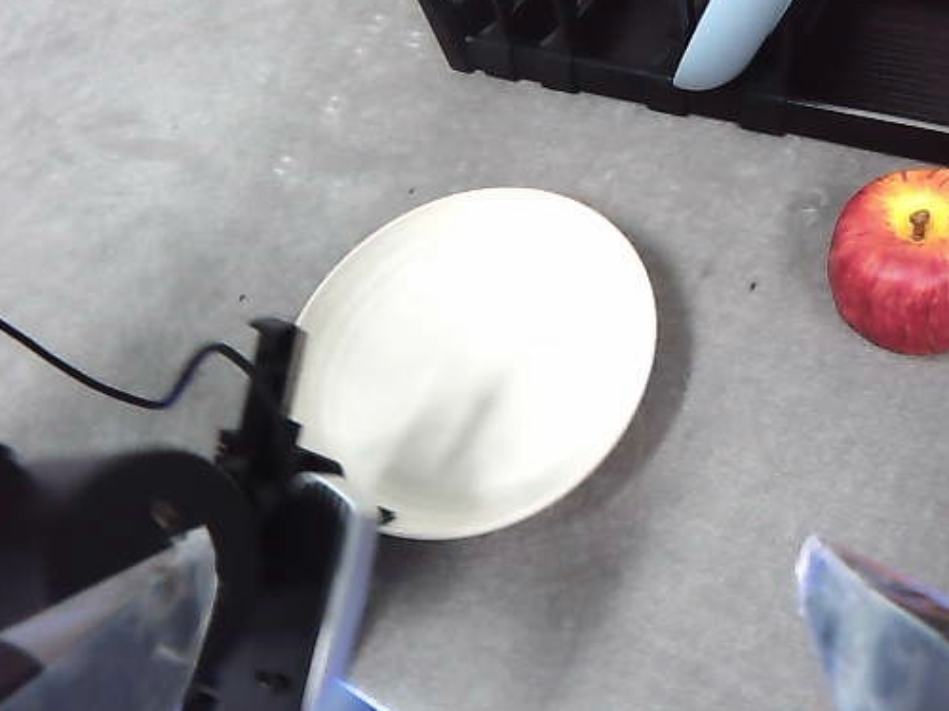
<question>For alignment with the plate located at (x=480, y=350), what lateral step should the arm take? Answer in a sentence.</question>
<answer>The side offset from the fingertips to the plate located at (x=480, y=350) works out to 0.7 inches left.</answer>
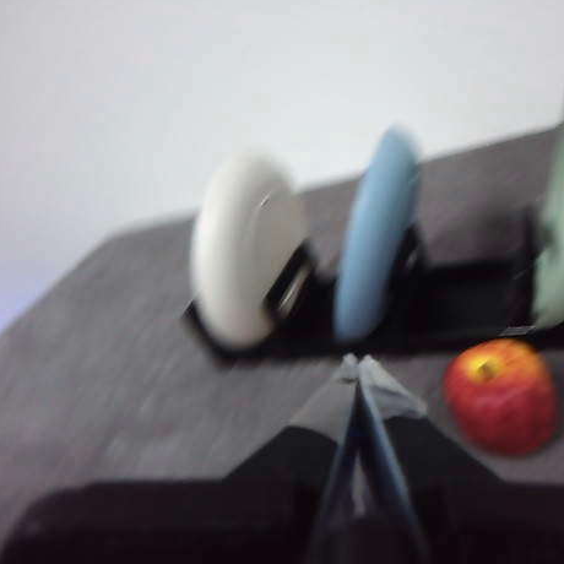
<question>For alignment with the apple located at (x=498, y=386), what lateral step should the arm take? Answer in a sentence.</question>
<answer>The side offset from the fingertips to the apple located at (x=498, y=386) works out to 3.5 inches right.</answer>
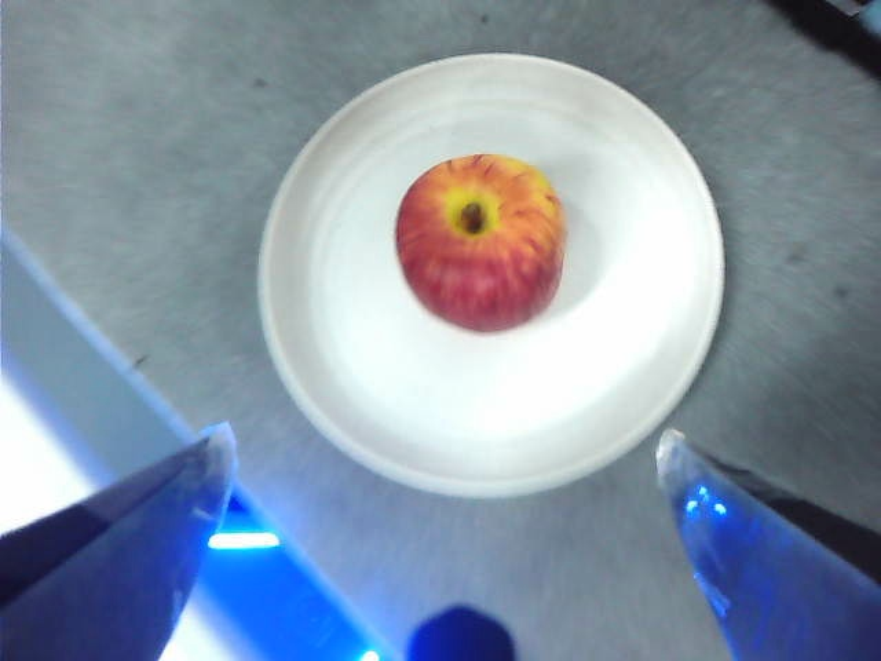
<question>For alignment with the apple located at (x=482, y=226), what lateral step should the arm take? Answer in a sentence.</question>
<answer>The side offset from the fingertips to the apple located at (x=482, y=226) works out to 0.5 inches right.</answer>
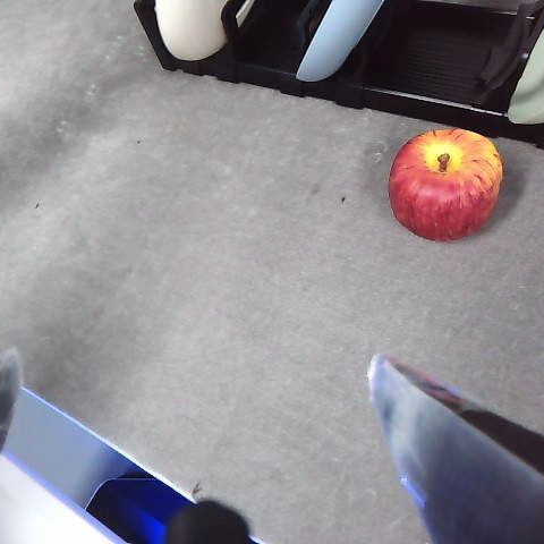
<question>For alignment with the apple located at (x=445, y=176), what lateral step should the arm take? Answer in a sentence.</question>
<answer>The side offset from the fingertips to the apple located at (x=445, y=176) works out to 6.2 inches right.</answer>
